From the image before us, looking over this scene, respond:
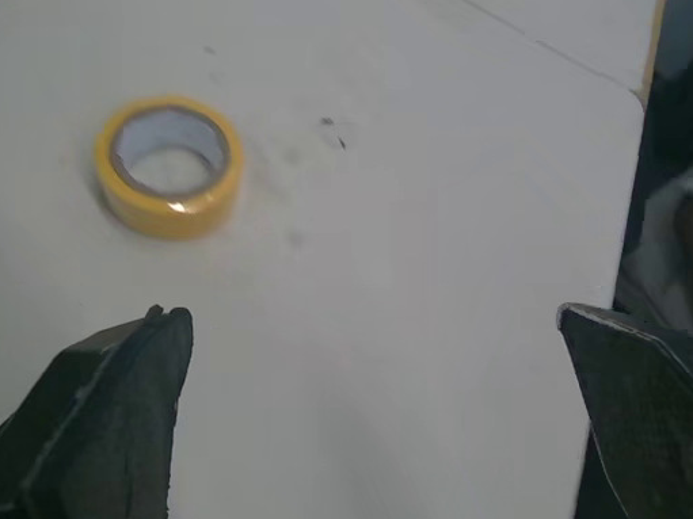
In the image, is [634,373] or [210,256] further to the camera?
[210,256]

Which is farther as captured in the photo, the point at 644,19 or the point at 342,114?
the point at 644,19

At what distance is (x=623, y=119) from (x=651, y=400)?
0.253 meters

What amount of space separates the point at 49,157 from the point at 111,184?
0.032 meters

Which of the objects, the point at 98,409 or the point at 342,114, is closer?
the point at 98,409

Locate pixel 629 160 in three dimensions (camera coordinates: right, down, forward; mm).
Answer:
(143, -50, 272)

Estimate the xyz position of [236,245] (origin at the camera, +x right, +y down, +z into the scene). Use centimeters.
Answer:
(-3.8, -0.5, 18.5)

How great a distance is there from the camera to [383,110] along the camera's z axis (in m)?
0.233

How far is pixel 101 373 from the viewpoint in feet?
0.216

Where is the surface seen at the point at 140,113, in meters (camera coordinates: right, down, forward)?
(-0.070, -0.050, 0.181)

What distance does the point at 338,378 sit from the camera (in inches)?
6.73

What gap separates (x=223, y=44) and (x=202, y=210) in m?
0.087

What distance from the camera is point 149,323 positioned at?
84 mm

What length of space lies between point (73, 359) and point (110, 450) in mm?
13

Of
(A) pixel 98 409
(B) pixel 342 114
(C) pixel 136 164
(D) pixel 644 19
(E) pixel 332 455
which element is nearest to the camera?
(A) pixel 98 409

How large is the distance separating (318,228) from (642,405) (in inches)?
5.38

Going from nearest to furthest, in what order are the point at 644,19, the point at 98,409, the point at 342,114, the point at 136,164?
the point at 98,409 < the point at 136,164 < the point at 342,114 < the point at 644,19

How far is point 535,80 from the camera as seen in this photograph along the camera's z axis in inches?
10.86

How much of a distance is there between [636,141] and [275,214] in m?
0.202

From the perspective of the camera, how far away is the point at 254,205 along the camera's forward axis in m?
0.193

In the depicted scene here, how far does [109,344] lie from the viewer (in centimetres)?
7.2

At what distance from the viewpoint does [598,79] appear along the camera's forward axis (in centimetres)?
29.3

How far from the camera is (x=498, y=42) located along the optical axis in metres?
0.280
